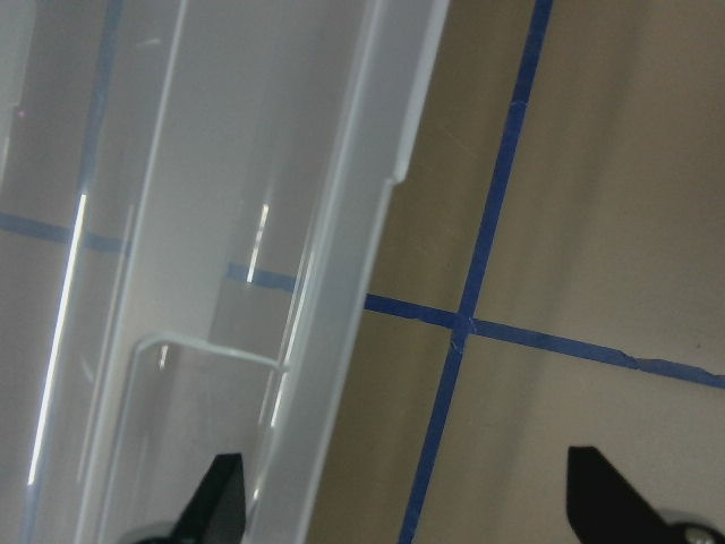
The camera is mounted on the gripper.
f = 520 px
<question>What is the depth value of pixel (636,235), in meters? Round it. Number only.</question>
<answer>0.32</answer>
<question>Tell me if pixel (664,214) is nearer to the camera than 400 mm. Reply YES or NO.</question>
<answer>YES</answer>
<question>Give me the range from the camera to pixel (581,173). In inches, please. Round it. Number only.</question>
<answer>12</answer>
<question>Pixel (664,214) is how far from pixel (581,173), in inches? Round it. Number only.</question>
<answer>2</answer>
